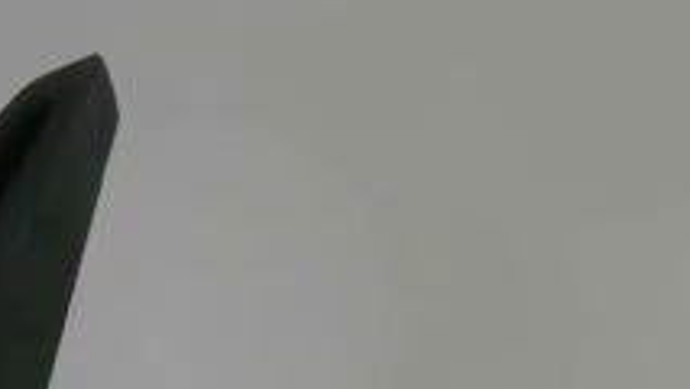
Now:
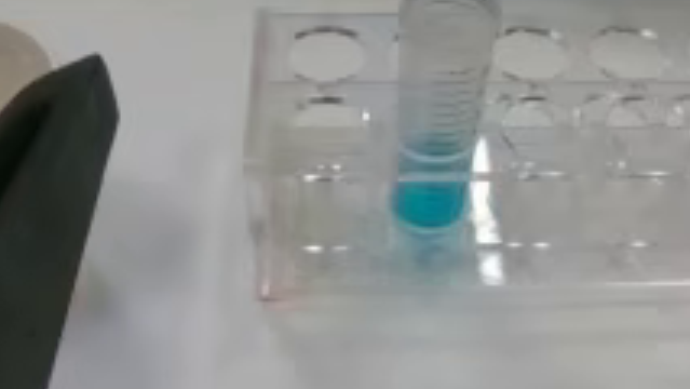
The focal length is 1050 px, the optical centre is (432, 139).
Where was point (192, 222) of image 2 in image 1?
out of view
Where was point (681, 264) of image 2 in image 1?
out of view
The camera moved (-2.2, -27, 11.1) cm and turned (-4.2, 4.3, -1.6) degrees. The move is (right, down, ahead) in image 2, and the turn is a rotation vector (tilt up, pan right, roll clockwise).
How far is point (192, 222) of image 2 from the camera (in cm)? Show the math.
In image 1: out of view, so can't triangulate
Depth: about 40.1 cm
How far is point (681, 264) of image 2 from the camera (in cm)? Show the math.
In image 1: out of view, so can't triangulate
Depth: about 39.8 cm
